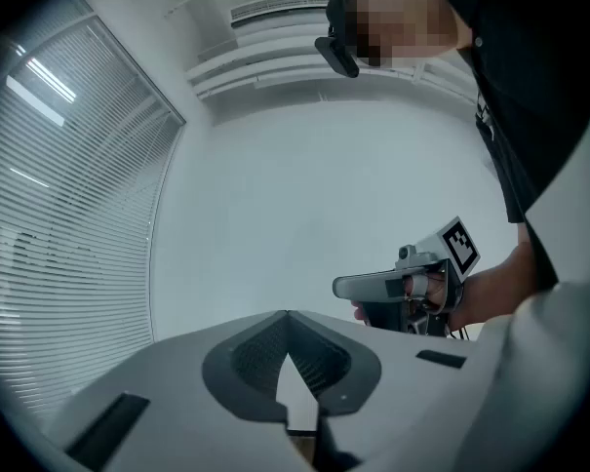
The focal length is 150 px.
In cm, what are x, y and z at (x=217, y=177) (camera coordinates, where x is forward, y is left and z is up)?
(103.5, 60.4, 46.0)

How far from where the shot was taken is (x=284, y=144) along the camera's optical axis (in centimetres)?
100.6

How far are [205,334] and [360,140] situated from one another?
1.26 m

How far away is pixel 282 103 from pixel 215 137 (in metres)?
0.73

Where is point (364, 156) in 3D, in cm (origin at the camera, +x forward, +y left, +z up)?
(89.6, -47.9, 55.1)

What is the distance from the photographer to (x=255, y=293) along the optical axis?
0.83m

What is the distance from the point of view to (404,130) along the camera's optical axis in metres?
0.90

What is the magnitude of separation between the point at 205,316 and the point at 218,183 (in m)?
0.98

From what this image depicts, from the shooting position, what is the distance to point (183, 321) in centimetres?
77.3

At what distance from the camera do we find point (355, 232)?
0.81m

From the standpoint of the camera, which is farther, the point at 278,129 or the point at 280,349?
the point at 278,129

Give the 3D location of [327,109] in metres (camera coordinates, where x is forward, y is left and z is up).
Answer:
(1.043, -0.284, 1.104)

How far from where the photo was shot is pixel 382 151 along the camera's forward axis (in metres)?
0.89

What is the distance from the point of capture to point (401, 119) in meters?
0.93

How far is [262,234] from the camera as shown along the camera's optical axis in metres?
0.89

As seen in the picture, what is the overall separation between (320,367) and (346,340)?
2.7 centimetres

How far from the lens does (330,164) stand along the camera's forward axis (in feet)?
3.01

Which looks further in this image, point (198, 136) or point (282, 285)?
point (198, 136)

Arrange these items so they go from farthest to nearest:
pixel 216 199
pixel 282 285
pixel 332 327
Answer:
pixel 216 199, pixel 282 285, pixel 332 327

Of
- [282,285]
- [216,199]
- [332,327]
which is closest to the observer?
[332,327]

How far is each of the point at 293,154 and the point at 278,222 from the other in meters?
0.52

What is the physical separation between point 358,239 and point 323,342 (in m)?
0.81
